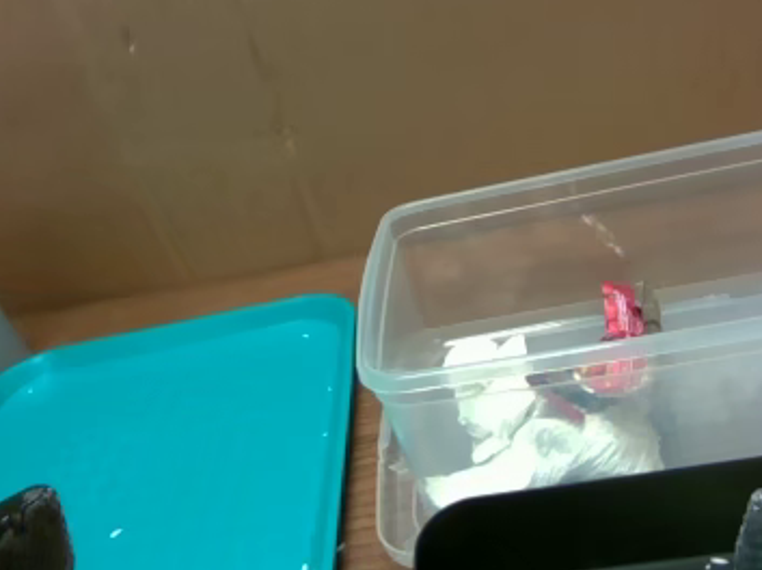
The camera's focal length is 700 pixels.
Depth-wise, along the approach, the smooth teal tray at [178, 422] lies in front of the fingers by 31 cm.
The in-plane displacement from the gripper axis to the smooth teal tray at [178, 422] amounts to 15 cm left and 21 cm down.
